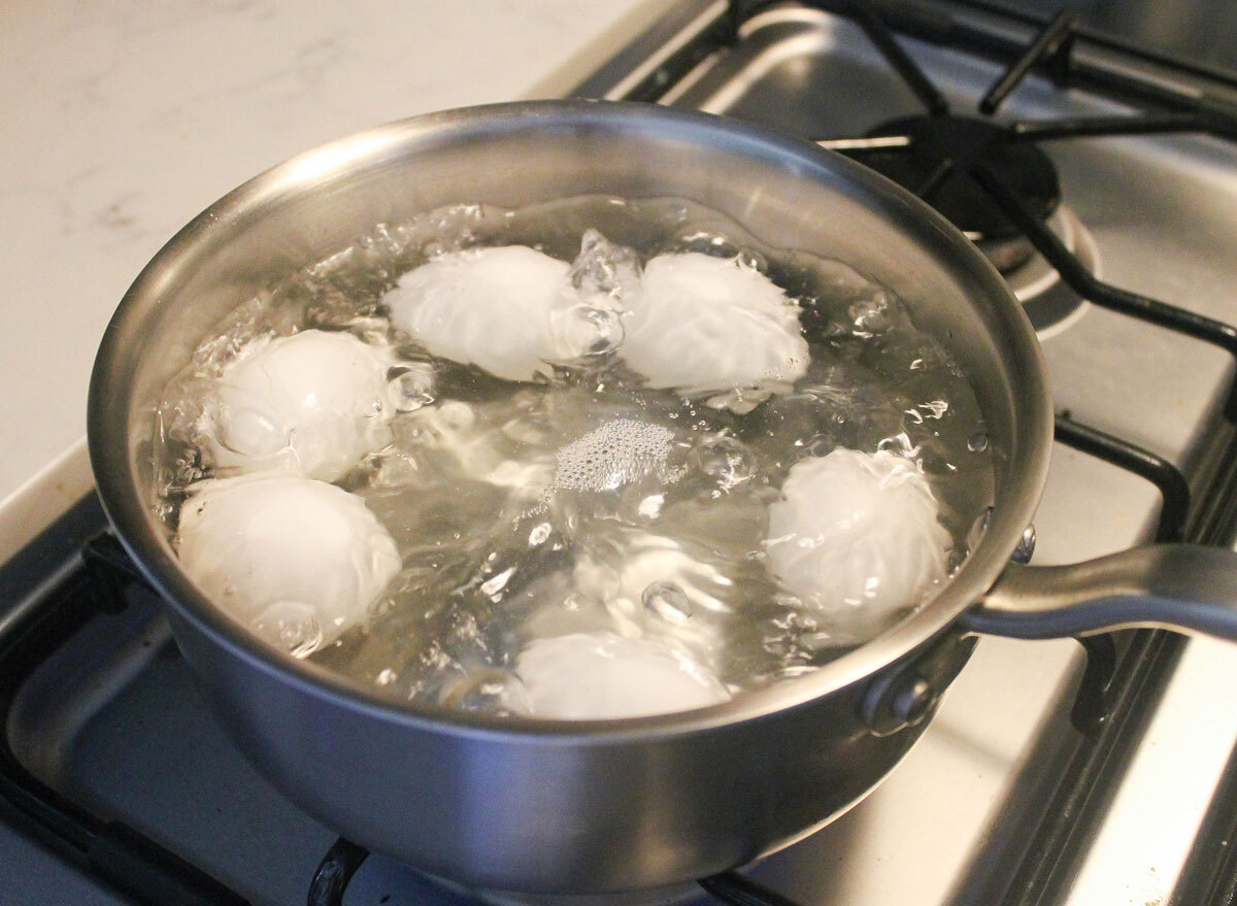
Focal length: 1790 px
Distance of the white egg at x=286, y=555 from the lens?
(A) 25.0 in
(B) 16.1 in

B

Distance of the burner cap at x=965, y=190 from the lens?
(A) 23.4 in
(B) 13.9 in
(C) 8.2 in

A

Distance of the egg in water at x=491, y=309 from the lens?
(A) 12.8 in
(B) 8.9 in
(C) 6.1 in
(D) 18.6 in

D

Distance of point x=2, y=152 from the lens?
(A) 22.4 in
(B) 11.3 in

A

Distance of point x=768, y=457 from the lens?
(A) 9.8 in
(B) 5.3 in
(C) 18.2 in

C

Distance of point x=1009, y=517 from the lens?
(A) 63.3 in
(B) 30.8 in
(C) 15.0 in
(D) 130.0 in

C

